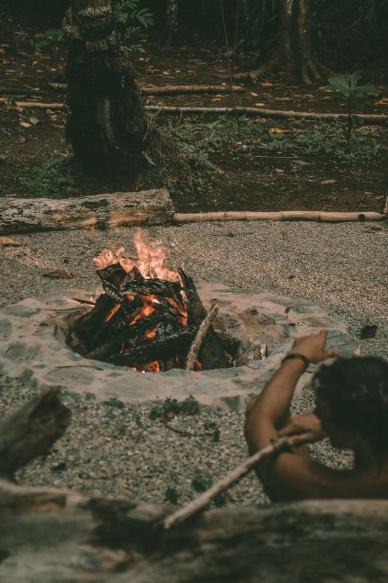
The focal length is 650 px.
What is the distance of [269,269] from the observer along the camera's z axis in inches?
231

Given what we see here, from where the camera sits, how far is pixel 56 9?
16.3 meters

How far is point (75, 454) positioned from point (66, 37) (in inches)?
214

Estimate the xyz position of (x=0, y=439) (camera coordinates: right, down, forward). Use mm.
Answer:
(-527, 403, 1786)

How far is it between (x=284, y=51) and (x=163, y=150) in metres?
6.29

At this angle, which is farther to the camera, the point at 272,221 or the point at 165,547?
the point at 272,221

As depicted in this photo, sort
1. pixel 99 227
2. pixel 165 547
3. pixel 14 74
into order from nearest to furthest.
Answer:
pixel 165 547 → pixel 99 227 → pixel 14 74

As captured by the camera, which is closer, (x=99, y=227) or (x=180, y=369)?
(x=180, y=369)

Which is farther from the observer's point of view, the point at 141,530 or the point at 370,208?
the point at 370,208

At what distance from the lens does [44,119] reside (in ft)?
34.0

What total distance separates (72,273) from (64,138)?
4564 mm

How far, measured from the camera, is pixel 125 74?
7.29 meters

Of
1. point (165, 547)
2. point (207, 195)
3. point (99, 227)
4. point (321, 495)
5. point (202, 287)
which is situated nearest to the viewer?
point (165, 547)

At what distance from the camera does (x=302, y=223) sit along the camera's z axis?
7.19 m

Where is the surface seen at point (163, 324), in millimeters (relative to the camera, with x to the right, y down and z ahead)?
(-194, 211, 4141)

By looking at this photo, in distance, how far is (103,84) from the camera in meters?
7.26

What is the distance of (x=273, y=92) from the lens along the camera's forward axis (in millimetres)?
12523

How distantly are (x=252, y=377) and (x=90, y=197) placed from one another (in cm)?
385

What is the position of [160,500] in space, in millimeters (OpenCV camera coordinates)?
(-144, 883, 2771)

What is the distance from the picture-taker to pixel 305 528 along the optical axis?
151 centimetres

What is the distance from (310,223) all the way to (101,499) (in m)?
5.86

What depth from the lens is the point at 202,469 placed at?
301cm

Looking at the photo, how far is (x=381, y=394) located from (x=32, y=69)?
42.2 ft
